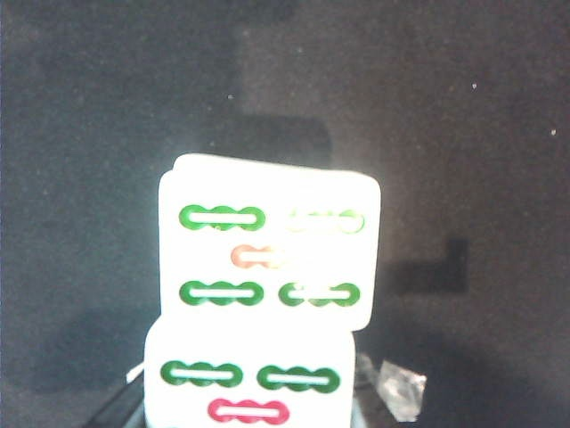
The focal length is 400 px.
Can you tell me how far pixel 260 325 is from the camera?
8.4cm

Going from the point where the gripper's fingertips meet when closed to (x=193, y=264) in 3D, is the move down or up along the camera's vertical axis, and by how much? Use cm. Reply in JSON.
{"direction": "up", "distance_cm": 2.8}

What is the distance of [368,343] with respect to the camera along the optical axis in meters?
0.136

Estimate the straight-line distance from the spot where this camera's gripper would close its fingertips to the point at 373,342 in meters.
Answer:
0.055

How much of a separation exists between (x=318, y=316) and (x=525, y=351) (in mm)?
97

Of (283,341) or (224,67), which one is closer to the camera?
(283,341)

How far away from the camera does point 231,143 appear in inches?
4.79

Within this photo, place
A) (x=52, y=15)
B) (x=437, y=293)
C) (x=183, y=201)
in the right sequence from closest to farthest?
1. (x=183, y=201)
2. (x=52, y=15)
3. (x=437, y=293)

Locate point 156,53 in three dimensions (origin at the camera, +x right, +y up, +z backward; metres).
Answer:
(-0.039, 0.046, -0.116)

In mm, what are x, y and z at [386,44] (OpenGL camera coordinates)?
(28, 50, -119)

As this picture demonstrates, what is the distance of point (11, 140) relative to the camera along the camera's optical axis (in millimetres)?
117

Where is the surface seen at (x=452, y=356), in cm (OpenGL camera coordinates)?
(5.5, -4.8, -13.9)

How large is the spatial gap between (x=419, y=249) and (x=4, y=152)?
5.09 inches

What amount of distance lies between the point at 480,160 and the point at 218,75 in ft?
0.277

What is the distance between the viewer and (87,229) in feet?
0.405

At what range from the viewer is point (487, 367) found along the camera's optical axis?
141 millimetres

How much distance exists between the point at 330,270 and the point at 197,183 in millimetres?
32

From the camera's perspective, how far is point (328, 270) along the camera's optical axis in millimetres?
83

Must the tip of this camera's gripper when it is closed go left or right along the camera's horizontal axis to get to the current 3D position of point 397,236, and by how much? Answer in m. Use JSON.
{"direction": "right", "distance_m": 0.043}

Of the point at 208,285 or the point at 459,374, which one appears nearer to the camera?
the point at 208,285

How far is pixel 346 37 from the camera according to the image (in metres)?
0.118

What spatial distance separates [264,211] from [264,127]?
1.91 inches

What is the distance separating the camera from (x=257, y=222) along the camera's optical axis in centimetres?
8.1

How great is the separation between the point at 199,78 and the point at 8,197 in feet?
0.219

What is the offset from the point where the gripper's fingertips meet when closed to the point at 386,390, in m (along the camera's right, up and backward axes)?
(0.041, -0.022, -0.044)

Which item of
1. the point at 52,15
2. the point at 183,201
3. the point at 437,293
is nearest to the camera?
the point at 183,201

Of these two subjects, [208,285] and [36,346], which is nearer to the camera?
[208,285]
